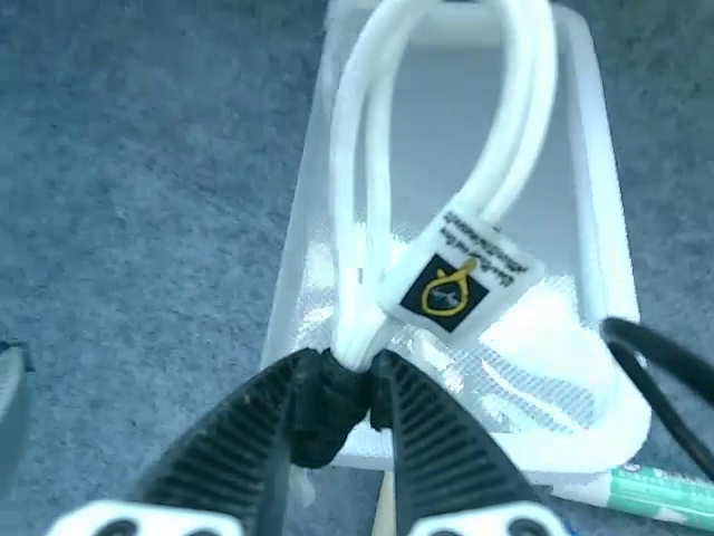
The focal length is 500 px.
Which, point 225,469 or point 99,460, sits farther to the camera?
point 99,460

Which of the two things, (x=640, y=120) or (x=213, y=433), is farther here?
(x=640, y=120)

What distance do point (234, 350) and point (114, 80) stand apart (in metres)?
0.179

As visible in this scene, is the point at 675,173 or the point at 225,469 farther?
the point at 675,173

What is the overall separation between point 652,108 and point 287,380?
0.213 m

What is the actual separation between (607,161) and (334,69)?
0.145 m

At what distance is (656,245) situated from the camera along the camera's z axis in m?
0.226

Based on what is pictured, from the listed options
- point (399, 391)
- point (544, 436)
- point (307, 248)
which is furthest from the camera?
point (307, 248)

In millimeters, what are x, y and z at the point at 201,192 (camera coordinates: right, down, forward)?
(-95, -42, 282)

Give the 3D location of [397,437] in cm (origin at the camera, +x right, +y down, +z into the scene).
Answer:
(0.5, 3.3, 9.8)

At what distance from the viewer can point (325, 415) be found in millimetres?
122

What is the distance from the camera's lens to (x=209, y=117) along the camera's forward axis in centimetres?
28.5

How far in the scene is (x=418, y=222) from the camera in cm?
25.0

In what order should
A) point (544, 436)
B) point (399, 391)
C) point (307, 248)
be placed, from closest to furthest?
point (399, 391) < point (544, 436) < point (307, 248)

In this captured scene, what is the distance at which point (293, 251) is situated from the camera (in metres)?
0.266

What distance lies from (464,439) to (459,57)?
0.699ft

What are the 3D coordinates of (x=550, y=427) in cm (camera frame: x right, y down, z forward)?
(7.9, 7.0, 22.4)

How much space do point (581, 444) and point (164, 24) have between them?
316 mm

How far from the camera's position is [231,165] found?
279mm

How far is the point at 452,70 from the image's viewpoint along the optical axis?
0.834 feet

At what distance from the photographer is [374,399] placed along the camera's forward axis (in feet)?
0.394

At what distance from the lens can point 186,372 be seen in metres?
0.274

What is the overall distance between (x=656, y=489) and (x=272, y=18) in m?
0.294
